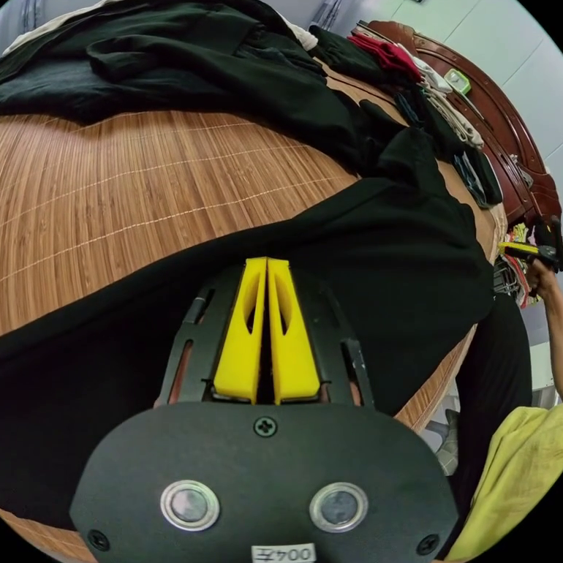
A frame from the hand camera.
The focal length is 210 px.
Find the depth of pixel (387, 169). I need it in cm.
35.5 cm
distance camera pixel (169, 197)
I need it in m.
0.209 m
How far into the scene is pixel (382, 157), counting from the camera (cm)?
35.1 cm
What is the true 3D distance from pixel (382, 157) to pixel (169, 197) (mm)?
403 mm
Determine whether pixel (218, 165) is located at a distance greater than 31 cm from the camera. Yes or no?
no
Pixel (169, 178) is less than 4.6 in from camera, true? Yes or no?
no
